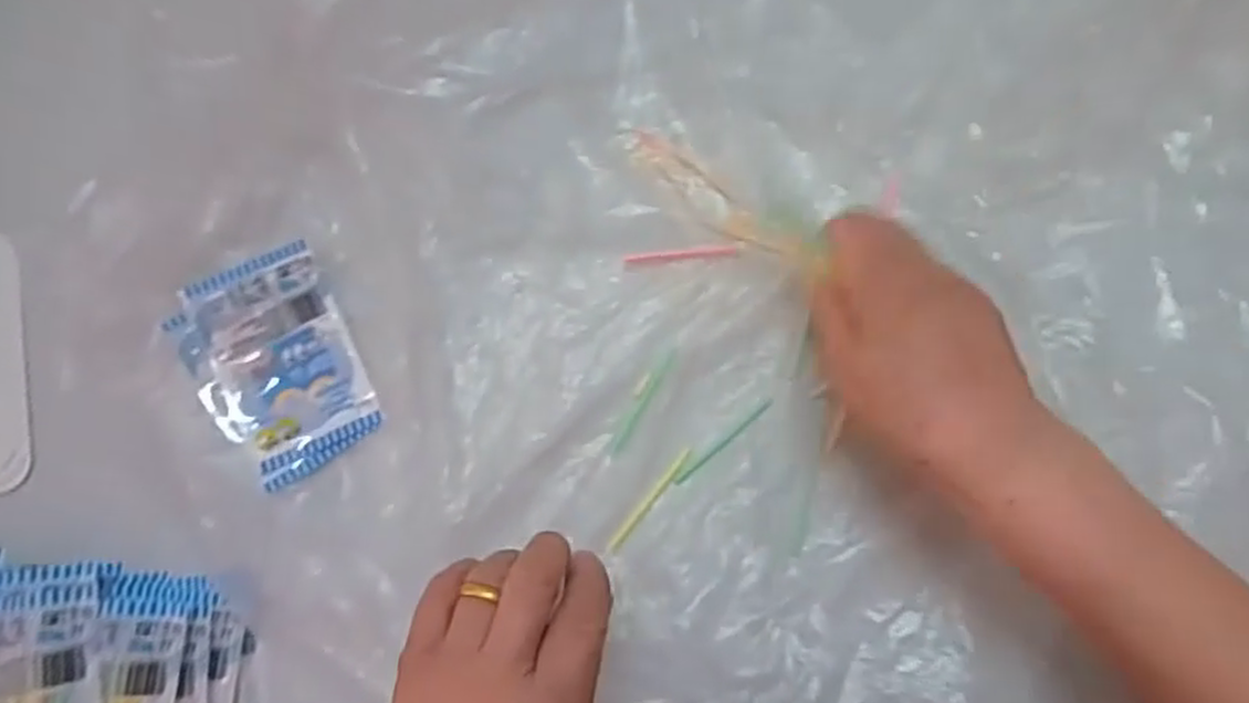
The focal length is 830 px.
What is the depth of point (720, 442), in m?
0.41
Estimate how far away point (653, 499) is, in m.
0.41
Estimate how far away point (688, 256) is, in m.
0.43
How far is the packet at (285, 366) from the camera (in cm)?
41.8
